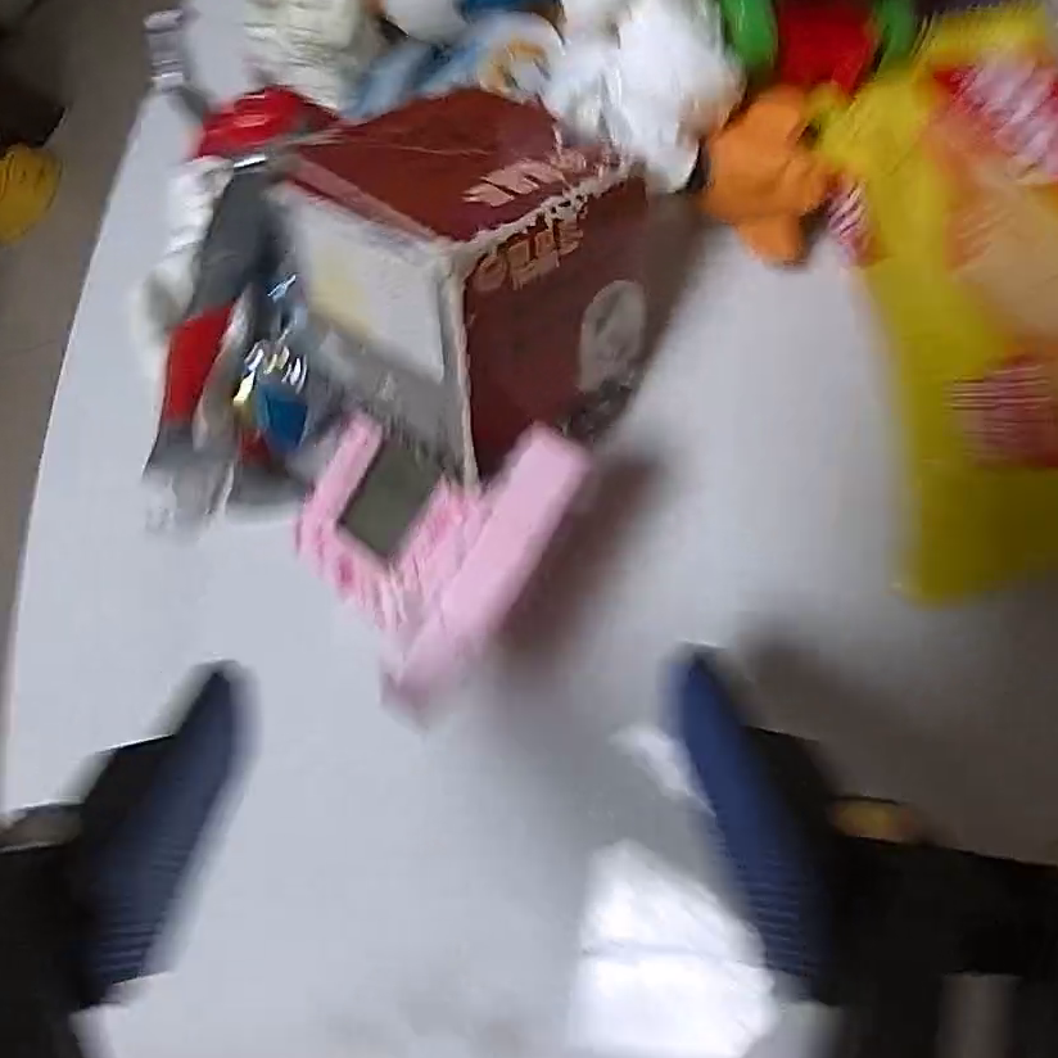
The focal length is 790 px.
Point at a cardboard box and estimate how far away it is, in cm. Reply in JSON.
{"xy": [466, 253], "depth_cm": 11.6}
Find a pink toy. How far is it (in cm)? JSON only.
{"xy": [410, 555], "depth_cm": 16.2}
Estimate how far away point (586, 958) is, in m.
0.14
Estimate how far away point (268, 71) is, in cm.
21.8
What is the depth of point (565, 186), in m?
0.13
